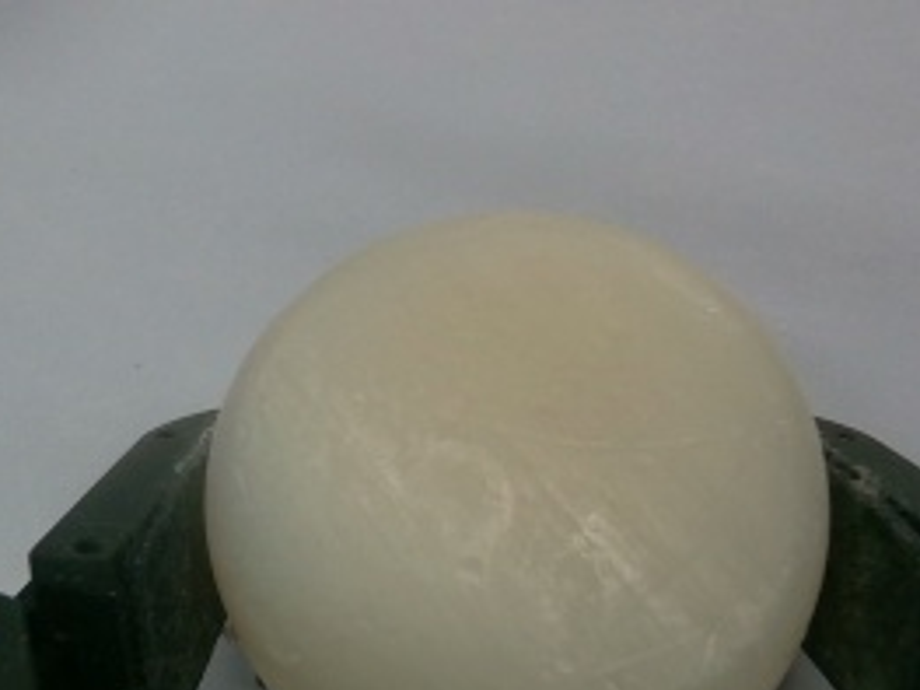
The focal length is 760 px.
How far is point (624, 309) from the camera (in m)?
0.080
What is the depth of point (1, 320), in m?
0.130
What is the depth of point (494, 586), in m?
0.067
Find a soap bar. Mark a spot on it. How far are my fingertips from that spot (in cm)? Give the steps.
Where the fingertips would meet: pixel (496, 464), depth ≈ 11.2 cm
Soap bar: pixel (515, 499), depth ≈ 7.0 cm
Forward = object depth - fingertip depth = 7.0 - 11.2 = -4.2 cm
Right of the fingertips ≈ -0.1 cm
Down from the fingertips ≈ 0.1 cm
Straight-line distance = √(forward² + right² + down²) = √((-4.2)² + (-0.1)² + 0.1²) = 4.2 cm
